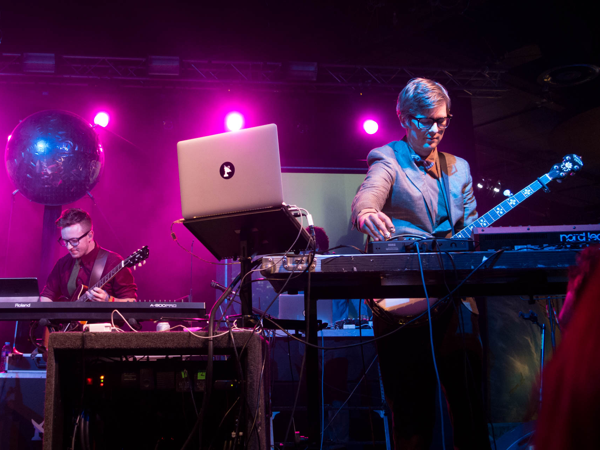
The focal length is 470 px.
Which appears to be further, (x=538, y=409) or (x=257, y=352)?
(x=257, y=352)

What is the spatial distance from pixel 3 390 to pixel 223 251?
10.1ft

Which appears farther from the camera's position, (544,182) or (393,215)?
(544,182)

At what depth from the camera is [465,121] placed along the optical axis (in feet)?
23.5

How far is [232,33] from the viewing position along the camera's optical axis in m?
6.10

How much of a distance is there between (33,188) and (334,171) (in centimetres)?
398

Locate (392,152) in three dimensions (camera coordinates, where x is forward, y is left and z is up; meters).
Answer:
(2.60, -0.51, 0.40)

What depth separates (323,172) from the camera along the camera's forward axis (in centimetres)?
700

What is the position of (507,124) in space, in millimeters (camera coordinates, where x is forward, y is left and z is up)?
(8656, -3801, 1851)

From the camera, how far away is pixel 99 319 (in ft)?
8.42

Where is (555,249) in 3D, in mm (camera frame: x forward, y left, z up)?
(1781, -964, -91)

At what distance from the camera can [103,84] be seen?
6614 mm

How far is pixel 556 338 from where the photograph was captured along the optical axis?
15.0ft

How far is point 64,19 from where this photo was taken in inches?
226

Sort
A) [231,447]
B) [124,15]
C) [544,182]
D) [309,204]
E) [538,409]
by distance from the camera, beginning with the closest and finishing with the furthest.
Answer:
[538,409] → [231,447] → [544,182] → [124,15] → [309,204]

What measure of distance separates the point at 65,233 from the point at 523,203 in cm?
843

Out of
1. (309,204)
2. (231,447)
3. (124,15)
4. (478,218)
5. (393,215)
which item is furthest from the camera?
(309,204)

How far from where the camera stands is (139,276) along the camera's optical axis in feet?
21.5

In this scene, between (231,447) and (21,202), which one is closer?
(231,447)

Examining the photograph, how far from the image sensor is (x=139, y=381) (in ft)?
5.98

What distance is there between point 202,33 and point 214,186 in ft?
16.3

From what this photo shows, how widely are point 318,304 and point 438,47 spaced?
3.92m

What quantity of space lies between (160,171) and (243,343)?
5.56 meters
